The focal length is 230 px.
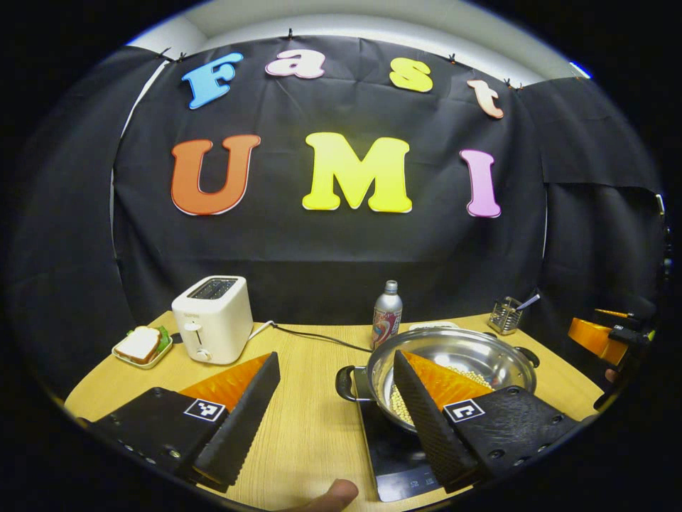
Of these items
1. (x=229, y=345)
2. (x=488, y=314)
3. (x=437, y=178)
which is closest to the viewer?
(x=229, y=345)

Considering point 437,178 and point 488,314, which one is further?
point 437,178

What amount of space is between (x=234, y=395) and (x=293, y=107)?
2.630 feet

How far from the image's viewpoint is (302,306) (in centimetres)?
69.5

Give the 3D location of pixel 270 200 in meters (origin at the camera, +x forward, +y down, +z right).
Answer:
(0.632, -0.188, -0.209)

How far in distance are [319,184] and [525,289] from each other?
0.91 metres

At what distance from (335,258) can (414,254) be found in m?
0.26

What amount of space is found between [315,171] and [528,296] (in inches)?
38.19

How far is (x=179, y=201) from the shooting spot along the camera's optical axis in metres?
0.57

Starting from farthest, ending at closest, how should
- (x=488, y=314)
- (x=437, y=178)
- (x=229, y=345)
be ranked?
1. (x=437, y=178)
2. (x=488, y=314)
3. (x=229, y=345)

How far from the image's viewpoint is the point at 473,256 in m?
0.71

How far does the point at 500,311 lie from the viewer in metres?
0.50

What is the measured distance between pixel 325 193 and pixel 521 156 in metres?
0.83

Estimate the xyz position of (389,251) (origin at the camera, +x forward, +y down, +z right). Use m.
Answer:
(0.706, -0.017, 0.154)

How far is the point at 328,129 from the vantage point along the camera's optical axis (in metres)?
0.61

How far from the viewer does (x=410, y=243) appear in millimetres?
709

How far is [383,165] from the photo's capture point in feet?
2.18

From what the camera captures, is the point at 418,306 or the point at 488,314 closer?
the point at 488,314

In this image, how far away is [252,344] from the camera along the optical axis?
0.47 meters

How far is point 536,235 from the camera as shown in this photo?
0.67m

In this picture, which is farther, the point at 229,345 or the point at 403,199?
the point at 403,199

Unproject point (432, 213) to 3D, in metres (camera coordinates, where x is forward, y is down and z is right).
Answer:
(0.699, -0.160, 0.302)

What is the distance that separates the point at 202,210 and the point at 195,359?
48.8 centimetres
